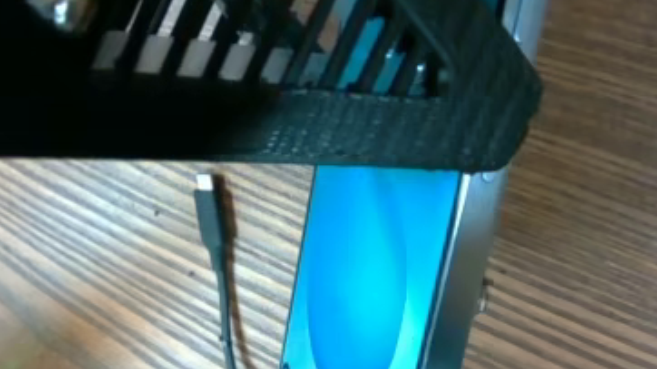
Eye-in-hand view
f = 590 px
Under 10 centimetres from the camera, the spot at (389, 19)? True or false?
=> True.
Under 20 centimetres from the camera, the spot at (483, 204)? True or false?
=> True.
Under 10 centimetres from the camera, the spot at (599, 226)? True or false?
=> False.
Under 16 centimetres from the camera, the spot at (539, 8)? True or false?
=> True.
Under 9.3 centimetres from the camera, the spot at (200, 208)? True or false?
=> False.
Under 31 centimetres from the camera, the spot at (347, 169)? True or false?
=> True.
